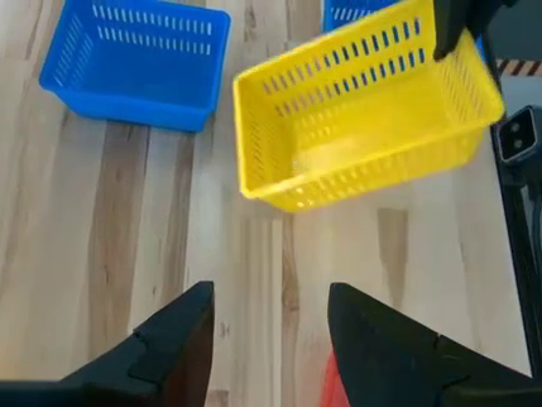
How far from the tips of my gripper is the yellow basket seen at (363,115) in cm? Number only. 28.3
If the end effector should aim straight at the blue basket seen at (135,52), what in-plane move is needed in cm? Number only. Count right and down as positive. (-12.5, -8.7)
how far till the fingertips are even with the blue basket seen at (135,52)
Use cm. Number only. 37.8
